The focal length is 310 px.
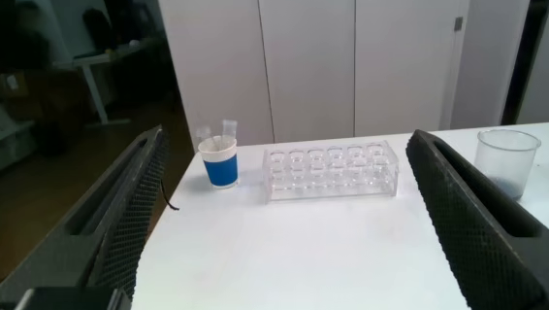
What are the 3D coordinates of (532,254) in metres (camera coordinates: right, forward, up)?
(0.056, 0.071, -0.022)

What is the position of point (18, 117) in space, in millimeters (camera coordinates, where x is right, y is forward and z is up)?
(-2438, 2835, 361)

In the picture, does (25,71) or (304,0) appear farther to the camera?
(25,71)

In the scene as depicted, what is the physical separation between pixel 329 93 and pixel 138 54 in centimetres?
295.2

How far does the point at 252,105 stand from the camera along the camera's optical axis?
4.778 feet

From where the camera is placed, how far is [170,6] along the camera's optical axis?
3.803 feet

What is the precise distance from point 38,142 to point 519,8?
11.918ft

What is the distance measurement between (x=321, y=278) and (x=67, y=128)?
11.234 feet

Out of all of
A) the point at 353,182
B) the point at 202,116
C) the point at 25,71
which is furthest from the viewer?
the point at 25,71

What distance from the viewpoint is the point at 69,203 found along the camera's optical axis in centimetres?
205.5

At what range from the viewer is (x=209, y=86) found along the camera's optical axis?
1.35m

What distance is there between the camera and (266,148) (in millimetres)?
783

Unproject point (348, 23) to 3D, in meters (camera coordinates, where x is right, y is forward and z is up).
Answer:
(0.310, 1.321, 0.550)

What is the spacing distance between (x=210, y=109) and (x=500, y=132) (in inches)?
43.21

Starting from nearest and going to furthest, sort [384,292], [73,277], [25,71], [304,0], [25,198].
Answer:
[73,277] < [384,292] < [304,0] < [25,198] < [25,71]

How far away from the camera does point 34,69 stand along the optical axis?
9.142ft

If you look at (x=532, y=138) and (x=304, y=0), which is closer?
(x=532, y=138)

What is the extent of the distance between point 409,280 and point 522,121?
1700 millimetres

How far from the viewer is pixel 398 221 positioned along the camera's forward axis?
517 millimetres

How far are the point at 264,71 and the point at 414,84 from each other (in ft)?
2.03

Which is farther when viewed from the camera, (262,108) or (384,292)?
(262,108)

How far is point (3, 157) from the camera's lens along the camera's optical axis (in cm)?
270.8

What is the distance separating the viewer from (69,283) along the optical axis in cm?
6.1
